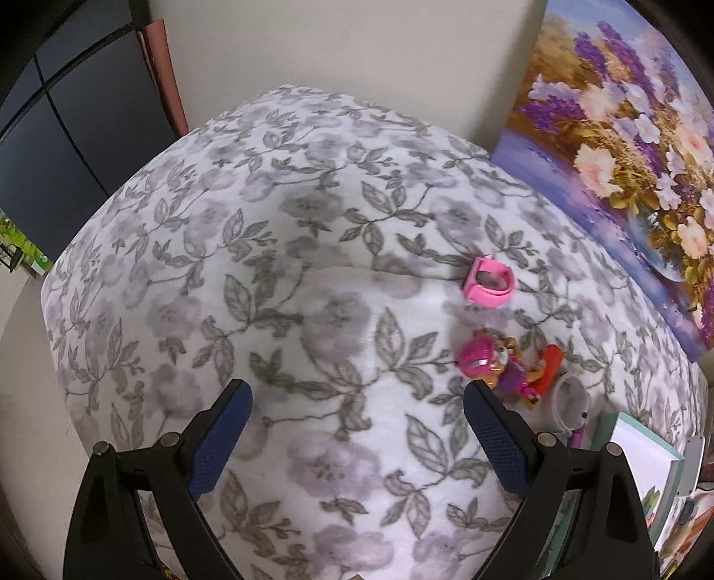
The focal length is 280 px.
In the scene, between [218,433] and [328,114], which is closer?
[218,433]

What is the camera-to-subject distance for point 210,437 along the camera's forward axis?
72 mm

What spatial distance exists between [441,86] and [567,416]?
1.644 ft

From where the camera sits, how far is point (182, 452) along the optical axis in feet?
0.201

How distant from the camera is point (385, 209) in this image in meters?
0.290

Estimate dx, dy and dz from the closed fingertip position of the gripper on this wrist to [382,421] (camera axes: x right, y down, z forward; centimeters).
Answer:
(2.1, 5.5, 7.1)

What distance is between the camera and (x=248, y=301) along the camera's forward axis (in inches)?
9.46

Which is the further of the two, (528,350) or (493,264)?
(493,264)

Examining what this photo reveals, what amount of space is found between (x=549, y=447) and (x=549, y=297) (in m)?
0.243

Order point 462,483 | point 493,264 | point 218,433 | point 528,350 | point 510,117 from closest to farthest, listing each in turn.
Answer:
point 218,433
point 462,483
point 528,350
point 493,264
point 510,117

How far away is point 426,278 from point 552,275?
0.163 meters

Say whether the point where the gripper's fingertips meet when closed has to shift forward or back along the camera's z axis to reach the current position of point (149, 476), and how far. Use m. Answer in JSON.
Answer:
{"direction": "back", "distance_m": 0.083}

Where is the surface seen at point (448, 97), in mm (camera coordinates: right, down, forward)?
(156, -354, 342)

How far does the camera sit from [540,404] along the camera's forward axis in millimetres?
203

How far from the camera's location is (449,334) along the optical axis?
23.2 cm

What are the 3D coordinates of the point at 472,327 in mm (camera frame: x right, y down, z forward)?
(107, 19, 236)

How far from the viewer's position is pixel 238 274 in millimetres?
252

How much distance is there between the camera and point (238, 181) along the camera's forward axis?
0.311 m

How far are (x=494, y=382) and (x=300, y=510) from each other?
0.605ft

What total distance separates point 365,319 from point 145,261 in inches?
10.82

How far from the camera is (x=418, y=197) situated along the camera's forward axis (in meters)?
0.301

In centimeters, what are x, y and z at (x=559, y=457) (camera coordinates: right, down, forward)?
(6.0, 4.4, 5.5)

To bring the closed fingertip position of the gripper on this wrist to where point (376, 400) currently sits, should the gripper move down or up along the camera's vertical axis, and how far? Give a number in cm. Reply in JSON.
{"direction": "down", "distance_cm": 3.9}

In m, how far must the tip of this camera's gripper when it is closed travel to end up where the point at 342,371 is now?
0.089

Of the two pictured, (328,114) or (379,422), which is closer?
(379,422)

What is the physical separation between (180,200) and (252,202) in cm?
12.2

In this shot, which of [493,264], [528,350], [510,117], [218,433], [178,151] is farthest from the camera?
[178,151]
